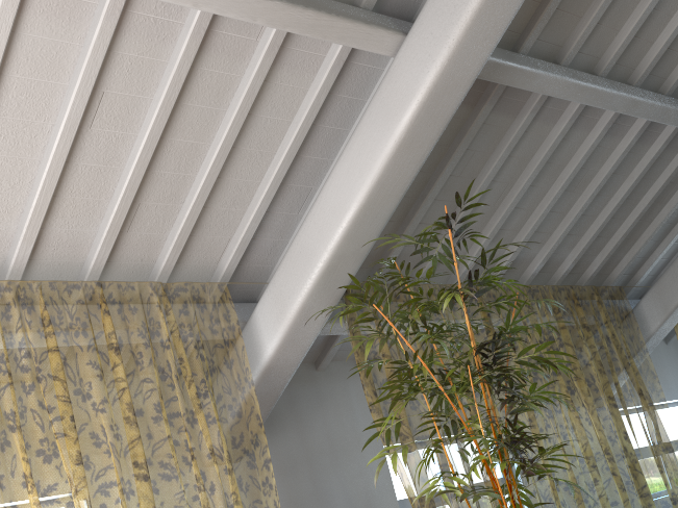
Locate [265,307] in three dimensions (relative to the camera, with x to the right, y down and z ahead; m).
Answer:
(-0.43, 0.32, 5.41)

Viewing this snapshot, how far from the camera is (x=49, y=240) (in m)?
4.72

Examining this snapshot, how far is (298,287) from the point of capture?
5.19 m

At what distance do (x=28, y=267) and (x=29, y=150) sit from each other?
74 centimetres

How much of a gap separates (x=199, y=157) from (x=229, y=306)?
5814mm

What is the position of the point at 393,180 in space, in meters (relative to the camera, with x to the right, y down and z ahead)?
(0.28, -0.38, 4.86)

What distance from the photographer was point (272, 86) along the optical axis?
4787 mm

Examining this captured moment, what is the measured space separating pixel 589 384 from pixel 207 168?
319 inches

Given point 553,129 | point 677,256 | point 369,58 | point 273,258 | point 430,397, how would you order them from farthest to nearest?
point 677,256 > point 553,129 > point 273,258 > point 369,58 > point 430,397

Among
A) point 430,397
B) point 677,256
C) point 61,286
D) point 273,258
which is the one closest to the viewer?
point 430,397

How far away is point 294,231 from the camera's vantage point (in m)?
5.66

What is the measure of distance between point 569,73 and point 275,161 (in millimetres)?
1948

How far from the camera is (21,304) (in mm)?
10581

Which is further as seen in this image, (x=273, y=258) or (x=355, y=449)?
(x=355, y=449)

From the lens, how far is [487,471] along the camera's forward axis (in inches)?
181

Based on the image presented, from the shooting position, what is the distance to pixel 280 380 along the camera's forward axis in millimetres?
5616

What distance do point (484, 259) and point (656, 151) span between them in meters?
3.17

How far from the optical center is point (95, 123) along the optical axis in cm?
438

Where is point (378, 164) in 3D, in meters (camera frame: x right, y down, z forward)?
(0.20, -0.45, 4.75)

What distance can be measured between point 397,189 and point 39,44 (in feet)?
6.33

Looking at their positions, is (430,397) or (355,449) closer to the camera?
(430,397)

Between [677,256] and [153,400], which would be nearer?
[677,256]

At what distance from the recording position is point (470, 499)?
31.4 ft
